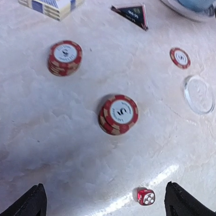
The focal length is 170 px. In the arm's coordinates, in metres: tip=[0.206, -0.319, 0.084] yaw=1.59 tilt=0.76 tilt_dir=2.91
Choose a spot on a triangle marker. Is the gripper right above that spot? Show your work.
Triangle marker: at (131, 14)
Spot straight below the gripper: (88, 179)
Gap right in the picture ~ 0.067 m
Gap up in the picture ~ 0.240 m
Picture right, in the arm's axes = (cos(yaw), sin(yaw)) = (cos(1.59), sin(1.59)) = (-0.019, 1.000)
Picture up, in the arm's axes = (-sin(yaw), cos(yaw)) = (-1.000, -0.019)
Move = gap right * picture right + gap up * picture up = 0.067 * (-0.019, 1.000) + 0.240 * (-1.000, -0.019) = (-0.241, 0.062) m
New position = tip + move = (0.206, -0.319) + (-0.241, 0.062) = (-0.035, -0.257) m
Distance to move = sqrt((-0.241)**2 + 0.062**2) = 0.249 m
Lined up (within 0.02 m)? 0.249 >= 0.02, so no
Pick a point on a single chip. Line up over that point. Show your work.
Single chip: at (179, 58)
Spot straight below the gripper: (88, 179)
Gap right in the picture ~ 0.145 m
Gap up in the picture ~ 0.169 m
Picture right, in the arm's axes = (cos(yaw), sin(yaw)) = (cos(1.59), sin(1.59)) = (-0.019, 1.000)
Picture up, in the arm's axes = (-sin(yaw), cos(yaw)) = (-1.000, -0.019)
Move = gap right * picture right + gap up * picture up = 0.145 * (-0.019, 1.000) + 0.169 * (-1.000, -0.019) = (-0.172, 0.142) m
New position = tip + move = (0.206, -0.319) + (-0.172, 0.142) = (0.034, -0.177) m
Distance to move = sqrt((-0.172)**2 + 0.142**2) = 0.223 m
Lined up before the move (within 0.02 m)? 0.223 >= 0.02, so no
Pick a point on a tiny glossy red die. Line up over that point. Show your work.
Tiny glossy red die: at (145, 196)
Spot straight below the gripper: (88, 179)
Gap right in the picture ~ 0.059 m
Gap up in the picture ~ -0.021 m
Picture right, in the arm's axes = (cos(yaw), sin(yaw)) = (cos(1.59), sin(1.59)) = (-0.019, 1.000)
Picture up, in the arm's axes = (-sin(yaw), cos(yaw)) = (-1.000, -0.019)
Move = gap right * picture right + gap up * picture up = 0.059 * (-0.019, 1.000) + (-0.021) * (-1.000, -0.019) = (0.020, 0.059) m
New position = tip + move = (0.206, -0.319) + (0.020, 0.059) = (0.226, -0.260) m
Distance to move = sqrt(0.020**2 + 0.059**2) = 0.062 m
Lined up before the move (within 0.02 m)? 0.062 >= 0.02, so no
